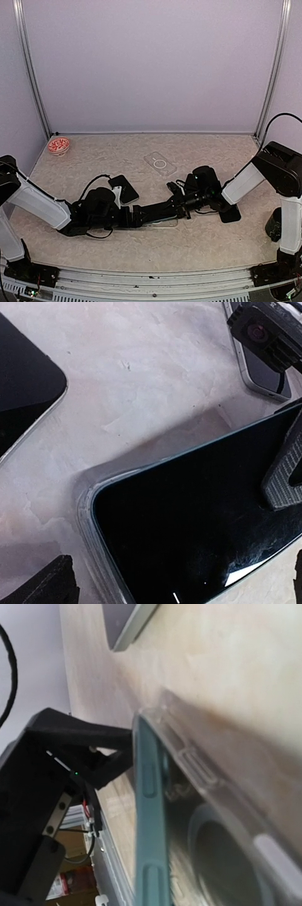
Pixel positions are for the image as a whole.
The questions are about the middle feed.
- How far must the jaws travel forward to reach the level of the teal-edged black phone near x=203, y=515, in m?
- Looks like 0.026 m.
